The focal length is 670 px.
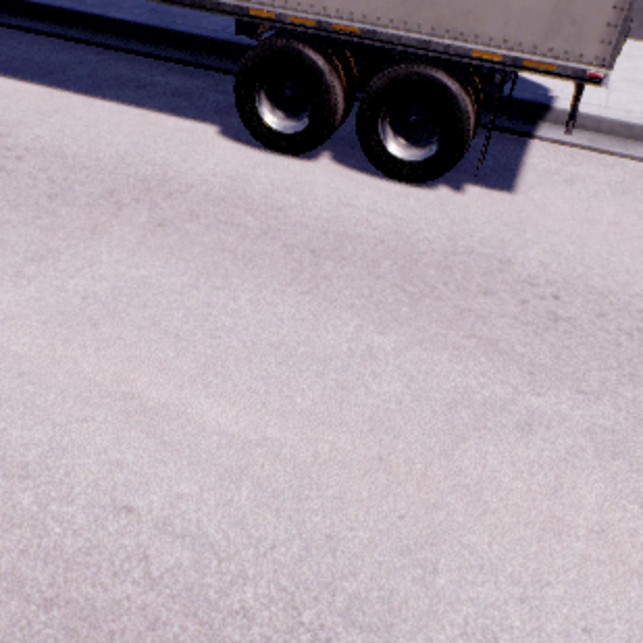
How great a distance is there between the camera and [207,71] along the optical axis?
8793 millimetres

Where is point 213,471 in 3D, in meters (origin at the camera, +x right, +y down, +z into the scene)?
(-0.60, 0.83, 3.58)

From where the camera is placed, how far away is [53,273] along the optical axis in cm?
493

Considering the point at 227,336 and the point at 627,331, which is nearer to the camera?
the point at 227,336

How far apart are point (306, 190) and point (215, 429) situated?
319 centimetres

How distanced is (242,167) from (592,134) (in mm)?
4183

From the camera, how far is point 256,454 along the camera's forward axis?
12.2 ft

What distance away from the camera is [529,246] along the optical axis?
5.91 m

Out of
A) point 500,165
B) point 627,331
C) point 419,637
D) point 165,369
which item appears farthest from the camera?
point 500,165

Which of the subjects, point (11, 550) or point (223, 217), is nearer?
point (11, 550)

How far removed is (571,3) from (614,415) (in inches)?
127

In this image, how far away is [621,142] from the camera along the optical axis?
789 centimetres

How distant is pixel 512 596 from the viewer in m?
3.14

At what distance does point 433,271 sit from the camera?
544cm

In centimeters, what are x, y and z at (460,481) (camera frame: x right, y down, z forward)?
(78, 91, 369)

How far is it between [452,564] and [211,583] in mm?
1195

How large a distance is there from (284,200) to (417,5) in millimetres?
1920

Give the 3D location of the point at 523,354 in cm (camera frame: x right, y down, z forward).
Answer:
(140, 25, 467)

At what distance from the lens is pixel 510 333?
15.9ft

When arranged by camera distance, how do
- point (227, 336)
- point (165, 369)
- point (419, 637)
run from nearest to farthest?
point (419, 637)
point (165, 369)
point (227, 336)

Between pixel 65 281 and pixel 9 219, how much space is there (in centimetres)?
108

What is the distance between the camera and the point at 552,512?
357 cm

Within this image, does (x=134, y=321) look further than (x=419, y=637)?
Yes
